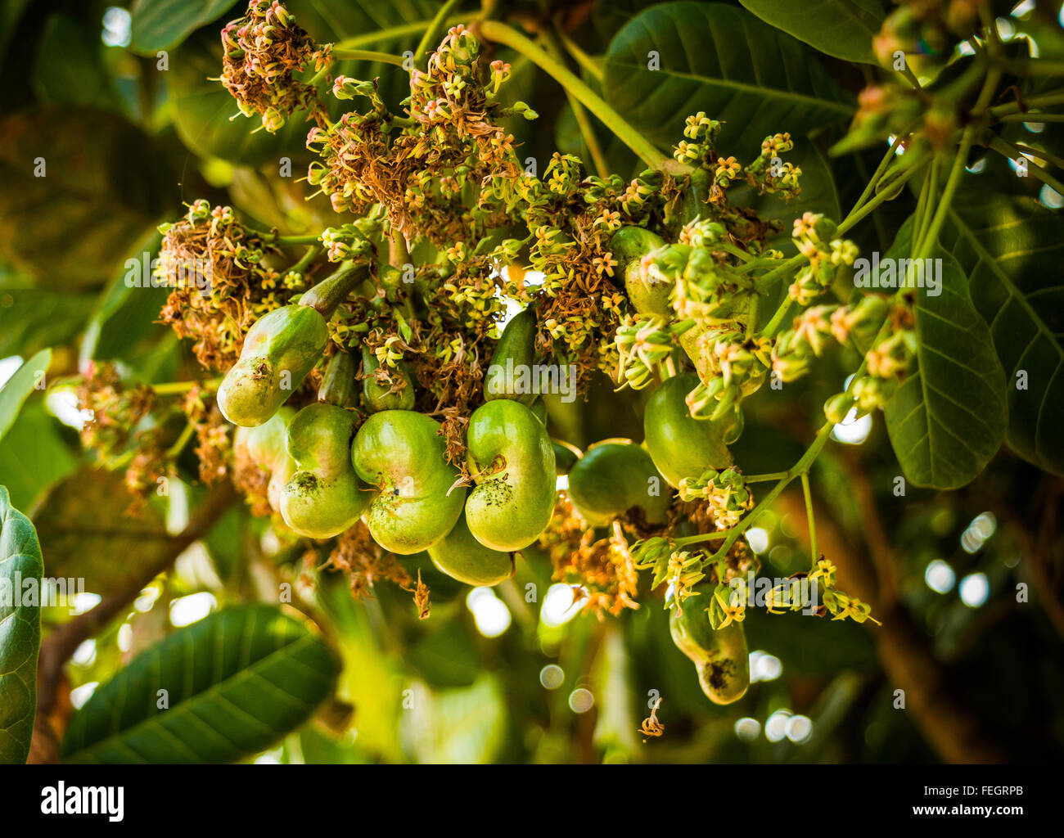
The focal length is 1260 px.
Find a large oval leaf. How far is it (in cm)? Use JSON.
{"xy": [206, 692], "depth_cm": 39.9}
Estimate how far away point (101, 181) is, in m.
0.431
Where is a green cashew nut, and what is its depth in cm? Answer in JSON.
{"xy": [283, 350], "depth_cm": 25.6}
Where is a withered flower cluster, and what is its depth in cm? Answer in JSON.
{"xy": [217, 281], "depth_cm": 27.8}
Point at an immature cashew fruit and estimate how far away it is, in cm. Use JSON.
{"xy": [509, 475], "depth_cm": 25.2}
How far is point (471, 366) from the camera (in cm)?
27.3
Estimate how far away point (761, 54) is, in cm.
32.7
